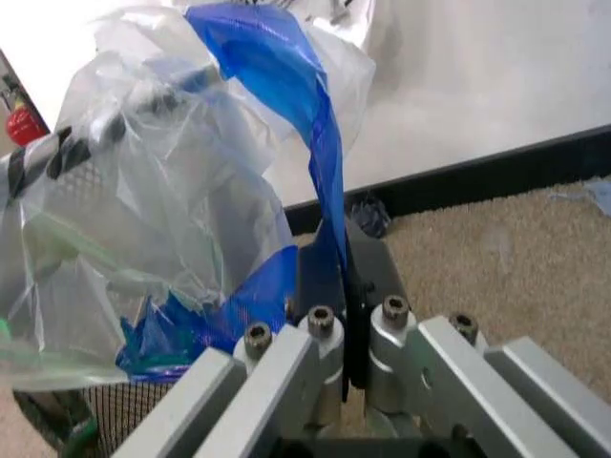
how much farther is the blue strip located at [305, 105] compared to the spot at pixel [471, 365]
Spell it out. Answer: Sixty-eight millimetres
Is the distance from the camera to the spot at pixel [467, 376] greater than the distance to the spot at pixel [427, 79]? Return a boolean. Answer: False
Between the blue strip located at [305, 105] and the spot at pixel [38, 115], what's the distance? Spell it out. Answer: Nine hundred ninety-four millimetres
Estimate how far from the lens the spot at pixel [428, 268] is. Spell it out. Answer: Four hundred eleven millimetres
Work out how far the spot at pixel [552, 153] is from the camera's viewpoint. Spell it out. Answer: Three hundred eighty-five millimetres
